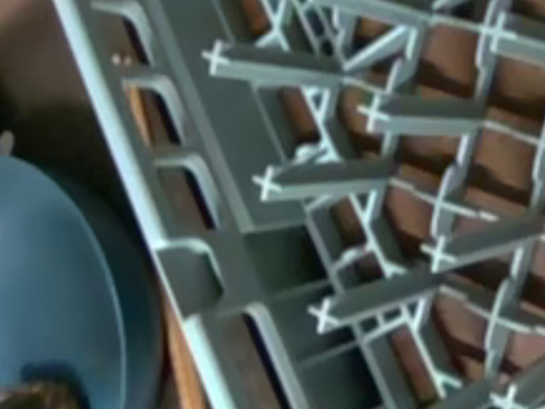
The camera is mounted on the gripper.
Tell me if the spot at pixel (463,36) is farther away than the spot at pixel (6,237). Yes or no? No.
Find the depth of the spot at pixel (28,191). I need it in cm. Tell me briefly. Depth: 50.6 centimetres.
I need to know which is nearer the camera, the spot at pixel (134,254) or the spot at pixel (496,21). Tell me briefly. The spot at pixel (496,21), by the look of it.
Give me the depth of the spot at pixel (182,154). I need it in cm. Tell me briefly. 36.1 centimetres.
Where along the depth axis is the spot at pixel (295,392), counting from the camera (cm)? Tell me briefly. Estimated at 34.2 centimetres.
